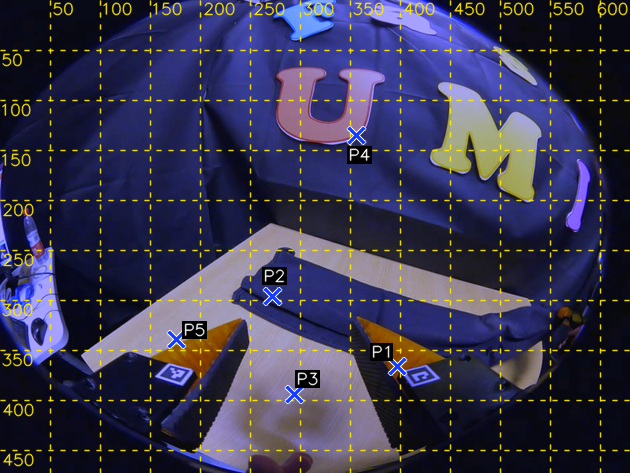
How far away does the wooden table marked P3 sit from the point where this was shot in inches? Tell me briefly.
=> Estimated at 9.0 in.
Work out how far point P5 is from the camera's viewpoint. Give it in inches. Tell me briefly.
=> Roughly 10.8 in from the viewpoint.
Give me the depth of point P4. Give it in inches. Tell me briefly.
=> The camera is 18.0 in from point P4.
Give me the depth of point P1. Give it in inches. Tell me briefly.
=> 3.1 in, roughly.
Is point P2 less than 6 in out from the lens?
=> Nope
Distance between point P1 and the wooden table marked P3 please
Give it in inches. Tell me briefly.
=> Close to 10.1 in.
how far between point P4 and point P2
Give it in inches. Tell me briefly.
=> I get 18.2 in.
